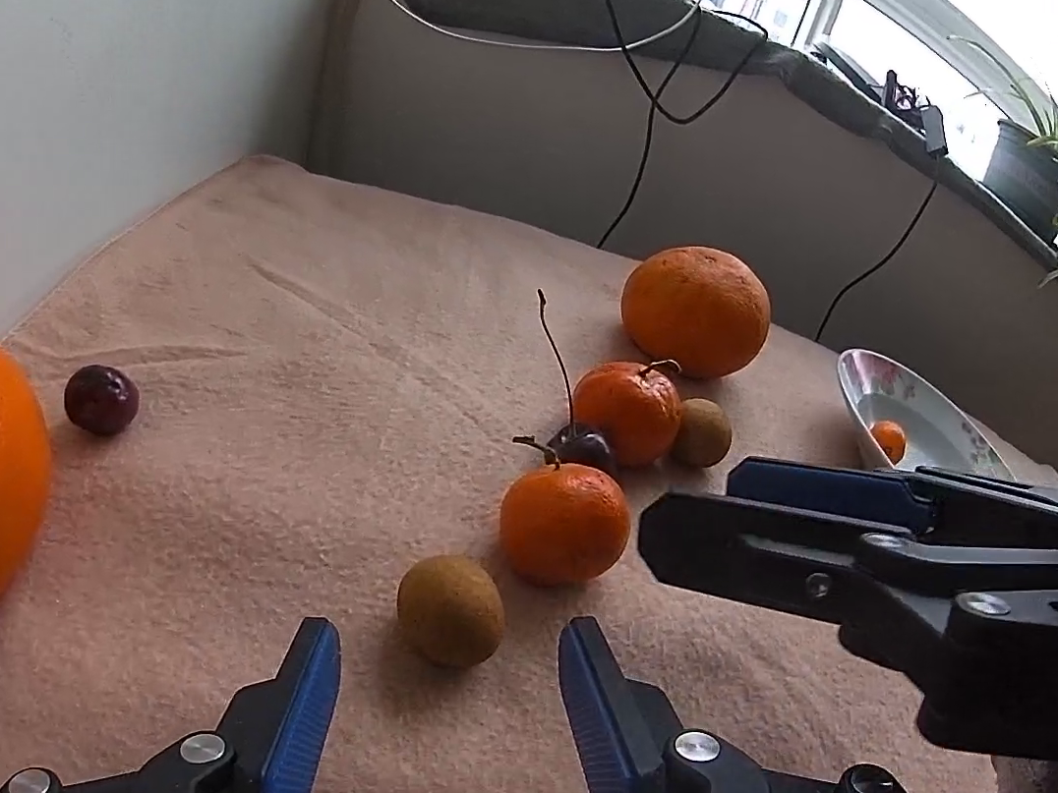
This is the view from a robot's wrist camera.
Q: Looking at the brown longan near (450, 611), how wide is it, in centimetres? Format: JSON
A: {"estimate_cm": 2.5}
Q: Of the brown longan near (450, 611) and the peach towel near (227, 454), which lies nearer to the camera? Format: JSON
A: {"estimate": "brown longan"}
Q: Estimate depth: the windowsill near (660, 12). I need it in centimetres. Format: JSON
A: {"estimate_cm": 34.1}
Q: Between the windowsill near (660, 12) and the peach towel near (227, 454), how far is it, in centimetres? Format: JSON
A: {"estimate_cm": 45.0}
